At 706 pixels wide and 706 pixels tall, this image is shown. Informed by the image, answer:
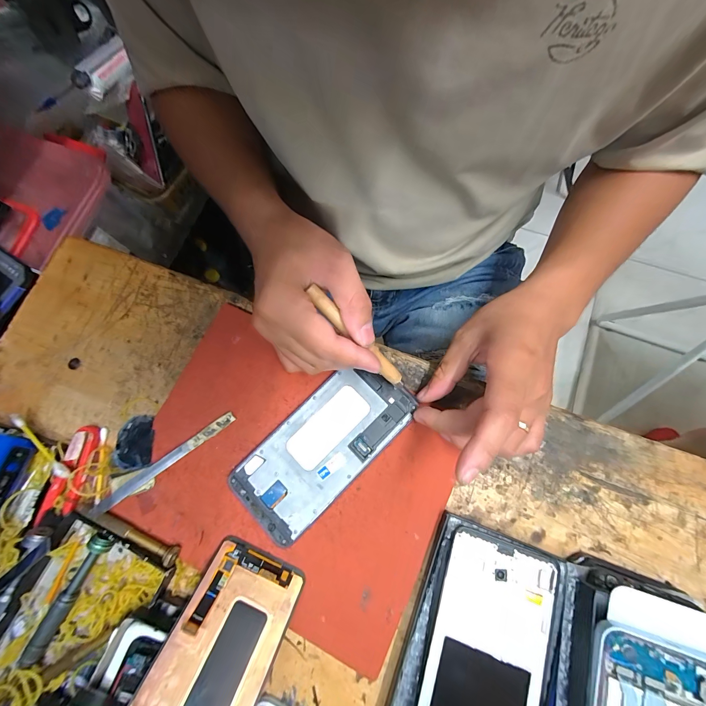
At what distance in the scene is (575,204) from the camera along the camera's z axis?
296 millimetres

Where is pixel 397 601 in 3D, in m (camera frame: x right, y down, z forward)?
(0.033, 0.184, 0.230)

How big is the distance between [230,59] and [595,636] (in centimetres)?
44.0

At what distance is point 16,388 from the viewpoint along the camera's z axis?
27.7 centimetres

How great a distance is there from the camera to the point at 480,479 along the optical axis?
0.254 meters

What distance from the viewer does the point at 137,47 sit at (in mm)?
255

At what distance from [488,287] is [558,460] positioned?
0.220 metres

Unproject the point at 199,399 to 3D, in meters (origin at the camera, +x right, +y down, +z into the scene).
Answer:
(-0.134, 0.041, 0.269)

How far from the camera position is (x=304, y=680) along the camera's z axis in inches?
8.86

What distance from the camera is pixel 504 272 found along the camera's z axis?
414mm

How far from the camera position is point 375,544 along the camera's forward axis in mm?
241

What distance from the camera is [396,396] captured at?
25.9 cm

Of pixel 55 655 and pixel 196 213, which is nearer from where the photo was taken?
pixel 55 655

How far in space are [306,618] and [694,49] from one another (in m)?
0.441

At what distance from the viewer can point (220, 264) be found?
81.2 centimetres

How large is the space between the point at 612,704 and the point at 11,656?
401 millimetres

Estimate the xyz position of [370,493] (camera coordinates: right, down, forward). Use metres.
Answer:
(0.014, 0.114, 0.249)

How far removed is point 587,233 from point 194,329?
362mm

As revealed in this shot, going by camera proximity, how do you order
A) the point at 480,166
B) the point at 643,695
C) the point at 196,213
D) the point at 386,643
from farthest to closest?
the point at 196,213 > the point at 480,166 > the point at 386,643 > the point at 643,695

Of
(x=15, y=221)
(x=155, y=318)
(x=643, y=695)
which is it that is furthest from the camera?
(x=15, y=221)

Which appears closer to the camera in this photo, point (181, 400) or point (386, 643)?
point (386, 643)

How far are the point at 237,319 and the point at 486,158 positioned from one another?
0.251 metres

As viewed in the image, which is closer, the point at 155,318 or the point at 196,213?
the point at 155,318
